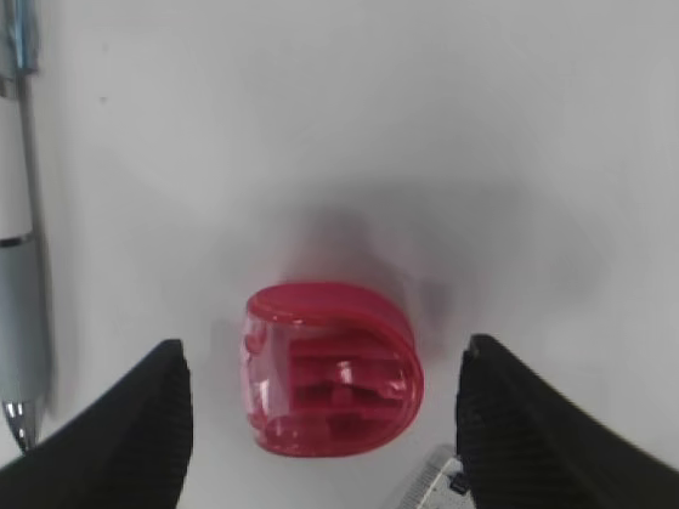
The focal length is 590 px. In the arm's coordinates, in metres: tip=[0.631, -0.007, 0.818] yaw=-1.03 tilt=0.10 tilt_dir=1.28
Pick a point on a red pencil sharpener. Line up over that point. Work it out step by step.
Red pencil sharpener: at (332, 373)
Spot straight below the gripper: (323, 337)
Error right in the image ≈ 0.002 m
Error up in the image ≈ -0.008 m
Image right, in the arm's axes = (cos(yaw), sin(yaw)) = (cos(-1.03), sin(-1.03)) = (0.515, -0.857)
Image up, in the arm's axes = (-sin(yaw), cos(yaw)) = (0.857, 0.515)
Move = error right × image right + error up × image up = 0.002 × (0.515, -0.857) + (-0.008) × (0.857, 0.515) = (-0.006, -0.006) m
New position = tip + move = (0.631, -0.007) + (-0.006, -0.006) = (0.625, -0.013) m
Distance to move = √((-0.006)² + (-0.006)²) = 0.008 m
Lined up to begin with (within 0.02 m)? 0.008 < 0.02, so yes
